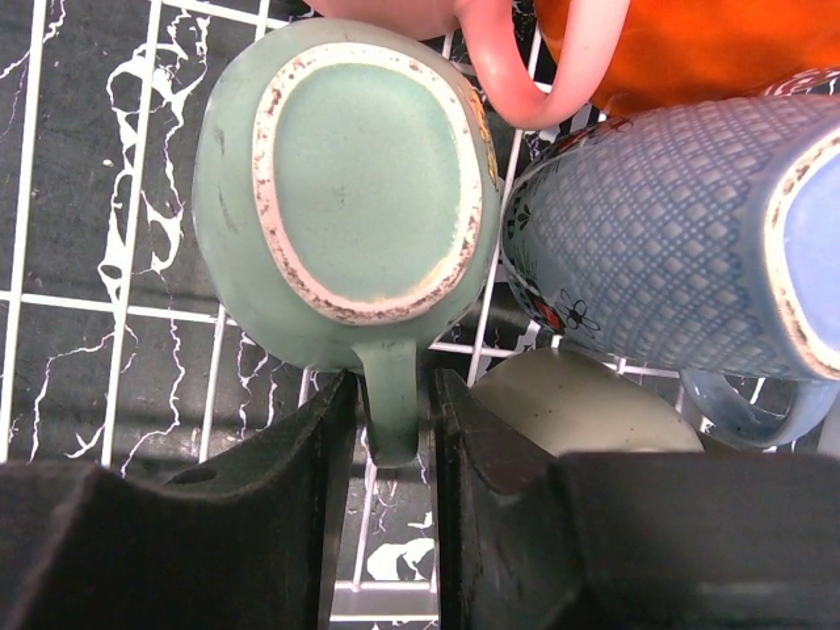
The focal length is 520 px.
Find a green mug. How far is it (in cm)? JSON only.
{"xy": [345, 184], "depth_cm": 10.3}
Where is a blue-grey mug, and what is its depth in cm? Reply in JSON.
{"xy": [672, 235], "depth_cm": 9.4}
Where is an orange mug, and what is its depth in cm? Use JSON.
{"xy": [687, 51], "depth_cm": 11.6}
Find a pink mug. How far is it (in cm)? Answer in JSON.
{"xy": [486, 45], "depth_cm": 13.3}
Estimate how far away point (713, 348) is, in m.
0.099
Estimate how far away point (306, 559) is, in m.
0.077
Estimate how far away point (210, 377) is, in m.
0.193
